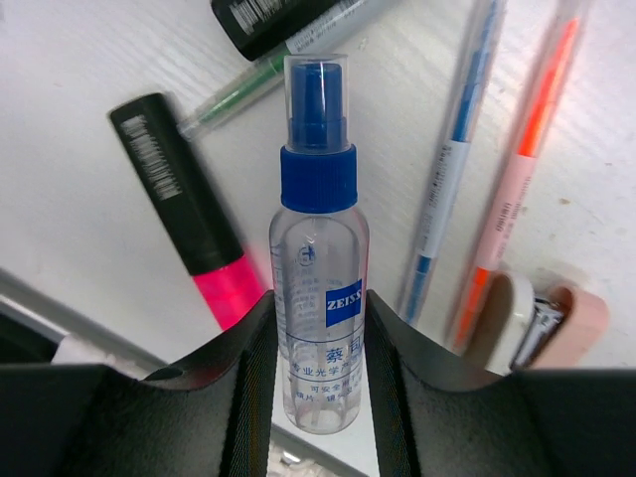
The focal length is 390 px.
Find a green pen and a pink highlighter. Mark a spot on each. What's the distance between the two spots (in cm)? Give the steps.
Green pen: pixel (234, 94), depth ~ 14.4 cm
Pink highlighter: pixel (190, 220), depth ~ 15.2 cm
Gap across the image ~ 5.0 cm
Depth gap = 15.2 - 14.4 = 0.8 cm
Total distance = sqrt(gap across the image**2 + depth gap**2) = sqrt(5.0**2 + 0.8**2) = 5.1 cm
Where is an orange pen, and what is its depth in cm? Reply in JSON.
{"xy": [522, 179], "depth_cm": 14.9}
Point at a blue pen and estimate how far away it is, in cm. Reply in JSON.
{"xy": [452, 179], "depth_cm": 15.1}
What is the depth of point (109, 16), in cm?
13.7
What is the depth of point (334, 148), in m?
0.10
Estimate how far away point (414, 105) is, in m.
0.14
